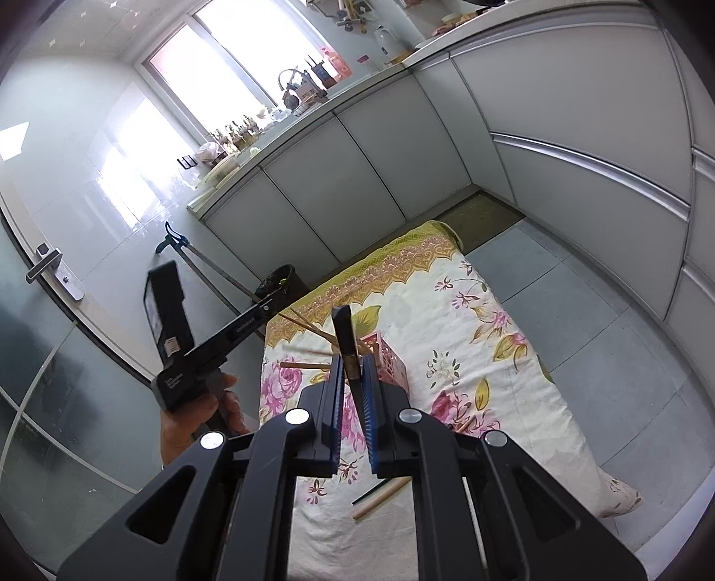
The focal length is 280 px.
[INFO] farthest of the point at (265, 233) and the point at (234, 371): the point at (265, 233)
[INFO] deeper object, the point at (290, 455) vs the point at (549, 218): the point at (549, 218)
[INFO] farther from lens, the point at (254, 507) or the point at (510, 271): the point at (510, 271)
